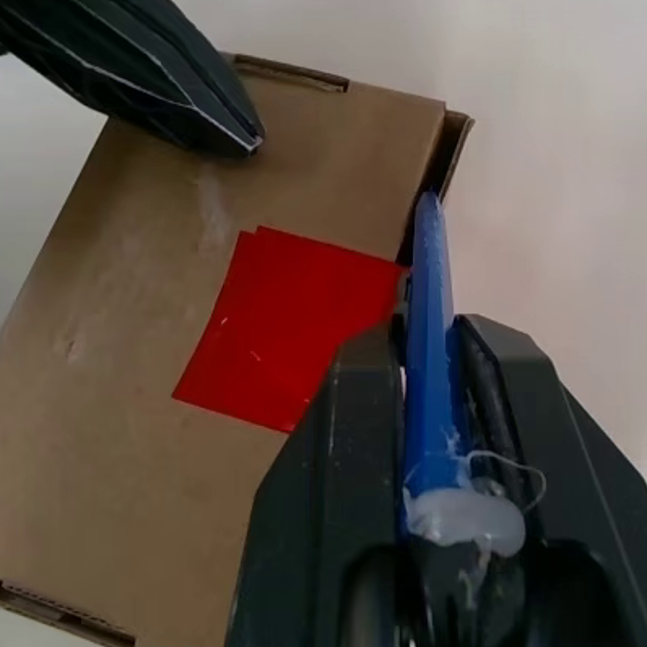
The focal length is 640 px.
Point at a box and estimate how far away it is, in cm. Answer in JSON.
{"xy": [83, 503], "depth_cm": 12.1}
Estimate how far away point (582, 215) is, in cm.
22.1
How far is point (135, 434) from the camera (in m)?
0.127
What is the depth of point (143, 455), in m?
0.125
